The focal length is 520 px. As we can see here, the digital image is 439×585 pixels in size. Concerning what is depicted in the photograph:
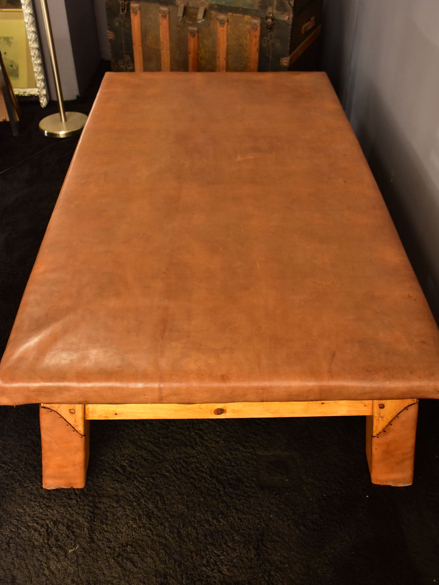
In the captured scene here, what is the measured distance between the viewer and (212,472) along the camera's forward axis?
1.08 m

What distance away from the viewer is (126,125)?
141 cm

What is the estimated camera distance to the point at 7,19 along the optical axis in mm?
2293

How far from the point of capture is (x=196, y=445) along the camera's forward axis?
1.13m

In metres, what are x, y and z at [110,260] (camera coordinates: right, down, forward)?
(-0.21, -0.06, 1.01)

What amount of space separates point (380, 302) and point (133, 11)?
1.65 meters

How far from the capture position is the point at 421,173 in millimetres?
1283

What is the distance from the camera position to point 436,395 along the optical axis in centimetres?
83

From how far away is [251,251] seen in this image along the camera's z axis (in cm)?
103

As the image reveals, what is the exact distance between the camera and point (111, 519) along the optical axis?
1.00m

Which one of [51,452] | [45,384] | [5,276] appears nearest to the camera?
[45,384]

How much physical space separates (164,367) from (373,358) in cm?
34

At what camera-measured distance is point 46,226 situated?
1.70 m

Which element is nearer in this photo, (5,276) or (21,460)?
(21,460)

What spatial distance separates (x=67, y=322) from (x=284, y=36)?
61.3 inches

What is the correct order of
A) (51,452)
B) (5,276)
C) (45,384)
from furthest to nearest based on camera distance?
1. (5,276)
2. (51,452)
3. (45,384)

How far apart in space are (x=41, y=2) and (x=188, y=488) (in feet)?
6.17

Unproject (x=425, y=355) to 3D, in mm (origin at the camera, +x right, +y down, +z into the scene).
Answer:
(336, 103, 849)

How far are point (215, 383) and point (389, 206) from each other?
0.93 meters

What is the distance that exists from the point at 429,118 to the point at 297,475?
2.90ft

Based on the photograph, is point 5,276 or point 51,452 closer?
point 51,452

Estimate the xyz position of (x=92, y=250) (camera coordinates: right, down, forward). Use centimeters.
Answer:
(-25, -8, 103)

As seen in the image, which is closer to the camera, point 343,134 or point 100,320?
point 100,320
